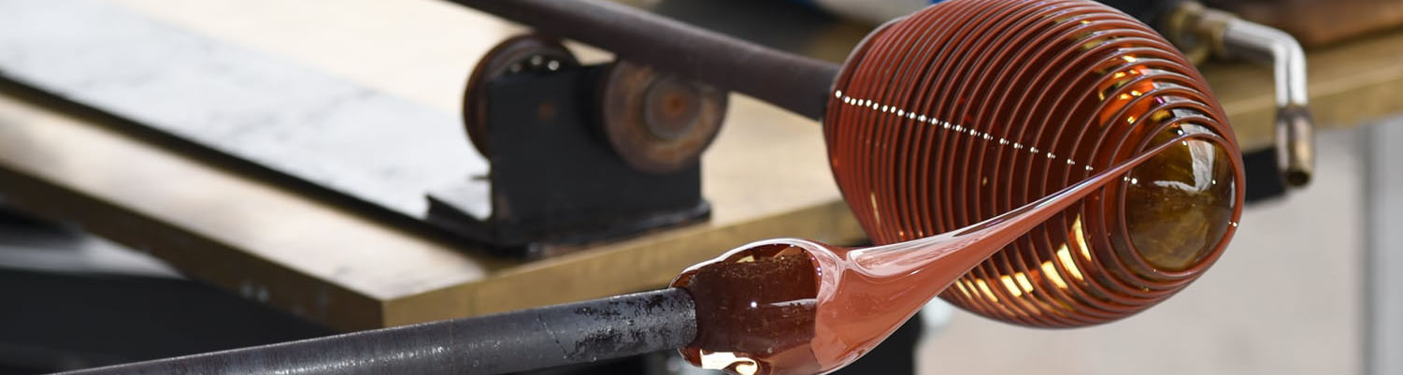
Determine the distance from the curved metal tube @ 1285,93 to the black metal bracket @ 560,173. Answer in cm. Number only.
32.3
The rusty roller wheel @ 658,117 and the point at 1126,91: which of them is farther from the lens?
rusty roller wheel @ 658,117
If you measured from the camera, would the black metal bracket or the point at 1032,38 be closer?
point at 1032,38
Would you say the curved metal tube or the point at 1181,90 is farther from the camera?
curved metal tube
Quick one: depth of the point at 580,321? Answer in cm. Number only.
69.0
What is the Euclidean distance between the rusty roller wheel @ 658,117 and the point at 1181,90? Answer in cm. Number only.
40.1
